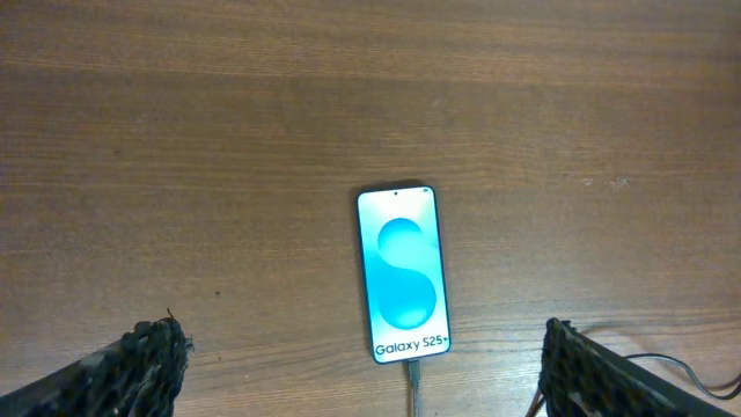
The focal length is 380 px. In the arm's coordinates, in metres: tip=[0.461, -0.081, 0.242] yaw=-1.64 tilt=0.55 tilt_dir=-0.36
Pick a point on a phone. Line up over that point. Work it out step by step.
Phone: pixel (397, 212)
Where the gripper would land: (320, 264)
Gap right in the picture ≈ 0.069 m
Gap up in the picture ≈ 0.048 m
Picture right, in the arm's axes = (cos(yaw), sin(yaw)) = (cos(-1.64), sin(-1.64)) = (-0.069, -0.998)
Picture up, in the arm's axes = (-sin(yaw), cos(yaw)) = (0.998, -0.069)
Move = gap right × picture right + gap up × picture up = 0.069 × (-0.069, -0.998) + 0.048 × (0.998, -0.069) = (0.043, -0.072) m
Goal = tip + move = (0.461, -0.081) + (0.043, -0.072) = (0.504, -0.153) m
Length of the move = √(0.043² + (-0.072)²) = 0.084 m
Lined up before the move (within 0.02 m)? 0.084 ≥ 0.02, so no
